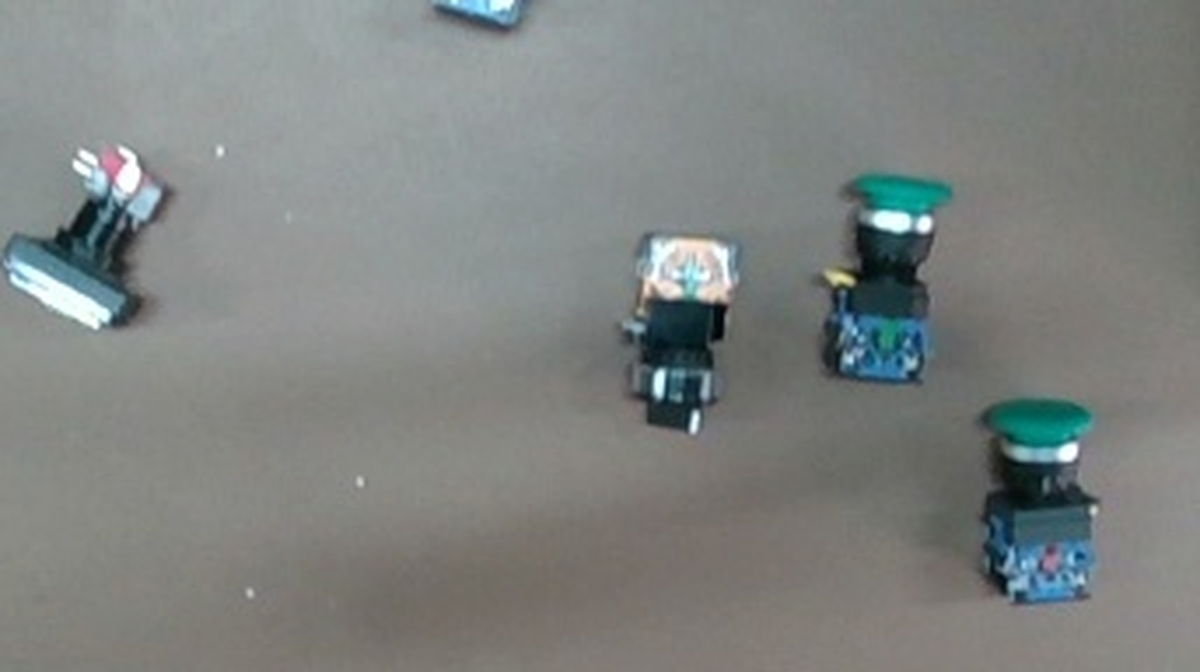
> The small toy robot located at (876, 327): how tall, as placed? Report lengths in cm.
2.8
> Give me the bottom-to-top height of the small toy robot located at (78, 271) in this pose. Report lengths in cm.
2.9
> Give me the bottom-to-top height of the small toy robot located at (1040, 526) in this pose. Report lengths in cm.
3.0
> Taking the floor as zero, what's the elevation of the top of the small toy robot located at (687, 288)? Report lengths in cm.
2.6
